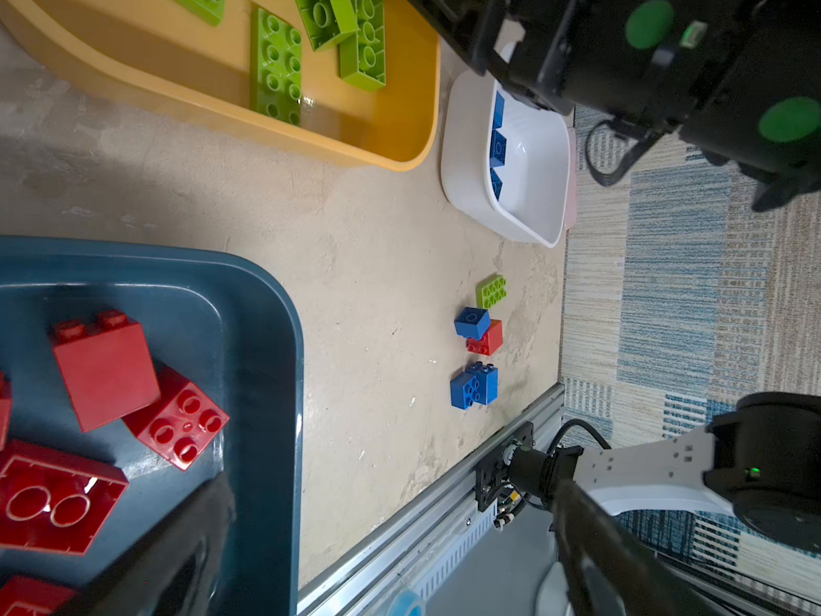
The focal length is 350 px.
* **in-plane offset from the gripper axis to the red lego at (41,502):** 15.1 cm to the left and 5.1 cm down.
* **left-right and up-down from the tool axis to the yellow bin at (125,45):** 13.5 cm to the left and 11.5 cm up.
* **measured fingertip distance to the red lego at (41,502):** 16.4 cm.
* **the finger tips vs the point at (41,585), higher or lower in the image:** Higher.
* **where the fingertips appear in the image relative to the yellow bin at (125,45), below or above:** Below.
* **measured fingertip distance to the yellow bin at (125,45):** 23.1 cm.
